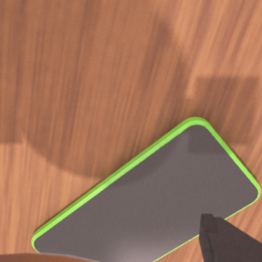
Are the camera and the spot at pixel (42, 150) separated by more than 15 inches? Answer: no
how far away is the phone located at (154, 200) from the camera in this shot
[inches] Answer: 7.3 inches
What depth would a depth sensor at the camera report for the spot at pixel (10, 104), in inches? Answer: 6.8 inches
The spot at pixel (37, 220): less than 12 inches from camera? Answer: yes
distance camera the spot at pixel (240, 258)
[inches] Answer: 3.6 inches
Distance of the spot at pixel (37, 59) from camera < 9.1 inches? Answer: yes
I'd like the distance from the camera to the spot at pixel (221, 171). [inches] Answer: 6.9 inches
